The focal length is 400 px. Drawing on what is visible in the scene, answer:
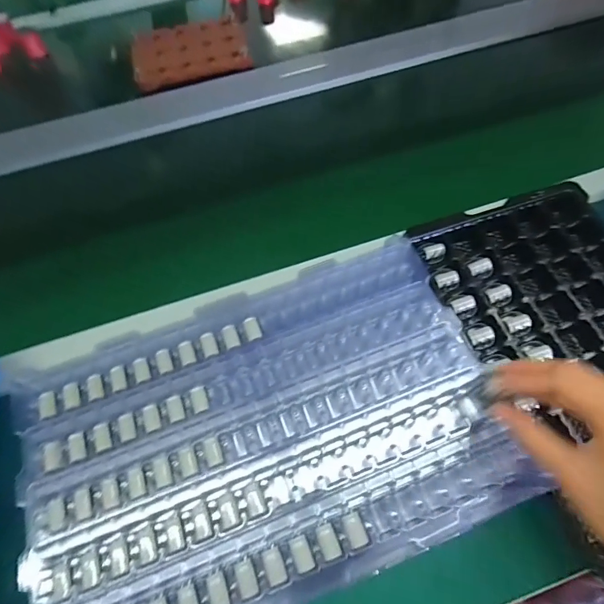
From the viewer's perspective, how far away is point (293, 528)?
0.281 meters

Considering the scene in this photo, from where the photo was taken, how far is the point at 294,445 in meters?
0.309

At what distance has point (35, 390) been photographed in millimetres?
337

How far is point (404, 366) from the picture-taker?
334 mm

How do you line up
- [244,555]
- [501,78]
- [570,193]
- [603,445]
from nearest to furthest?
[603,445], [244,555], [570,193], [501,78]

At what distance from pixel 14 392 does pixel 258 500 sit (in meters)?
0.229

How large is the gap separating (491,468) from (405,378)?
0.088 metres

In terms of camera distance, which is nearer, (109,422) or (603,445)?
(603,445)

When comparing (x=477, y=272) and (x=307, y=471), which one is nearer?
(x=307, y=471)

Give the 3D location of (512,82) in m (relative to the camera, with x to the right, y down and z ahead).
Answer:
(0.573, -0.597, 1.085)

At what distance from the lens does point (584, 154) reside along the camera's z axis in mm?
671

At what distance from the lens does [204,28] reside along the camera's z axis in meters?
0.684

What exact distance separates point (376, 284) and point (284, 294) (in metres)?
0.086

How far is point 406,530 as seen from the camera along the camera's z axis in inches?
10.93

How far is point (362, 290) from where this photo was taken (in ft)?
1.202

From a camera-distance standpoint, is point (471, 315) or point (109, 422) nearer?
point (109, 422)

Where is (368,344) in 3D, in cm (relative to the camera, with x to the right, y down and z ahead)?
(5.7, 3.7, 34.4)

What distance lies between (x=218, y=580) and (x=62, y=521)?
0.397ft

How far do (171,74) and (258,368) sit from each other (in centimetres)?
54.0

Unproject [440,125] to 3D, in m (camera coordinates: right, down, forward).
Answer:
(0.417, -0.530, 1.200)

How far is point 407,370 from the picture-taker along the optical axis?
1.091 ft

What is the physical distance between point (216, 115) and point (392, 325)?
555 mm

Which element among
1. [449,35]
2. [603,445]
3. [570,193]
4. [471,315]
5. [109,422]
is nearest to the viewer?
[603,445]
